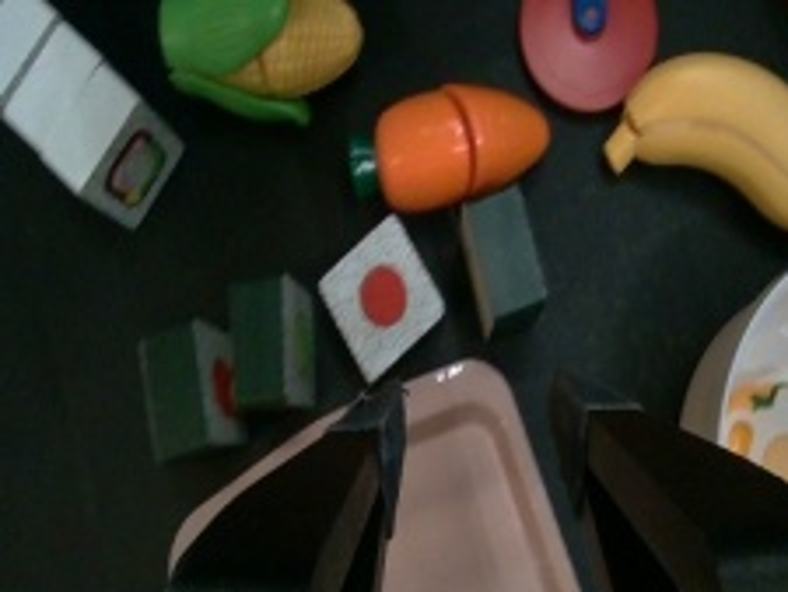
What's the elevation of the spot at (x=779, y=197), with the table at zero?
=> 2.2cm.
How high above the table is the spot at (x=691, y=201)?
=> 0.0cm.
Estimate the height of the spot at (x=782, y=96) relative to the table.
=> 2.7cm.
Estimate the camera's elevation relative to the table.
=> 23.3cm.
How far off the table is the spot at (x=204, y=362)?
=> 3.1cm.
